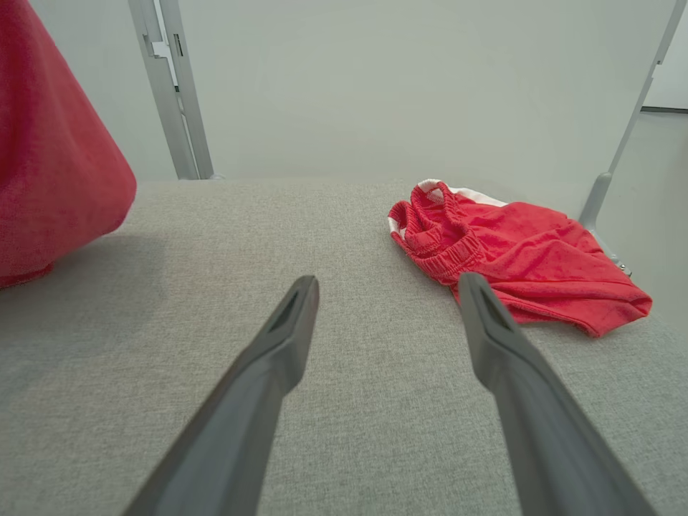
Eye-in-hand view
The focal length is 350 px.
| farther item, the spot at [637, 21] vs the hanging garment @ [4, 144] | spot at [637, 21] |
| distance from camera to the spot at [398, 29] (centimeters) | 64.2 |
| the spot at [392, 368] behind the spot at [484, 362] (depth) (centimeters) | 13.4 |
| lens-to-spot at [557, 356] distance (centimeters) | 22.4 |
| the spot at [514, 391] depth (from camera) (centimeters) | 7.0 |
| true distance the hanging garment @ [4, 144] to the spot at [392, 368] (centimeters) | 24.0 |
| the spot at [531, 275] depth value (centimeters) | 25.7 |
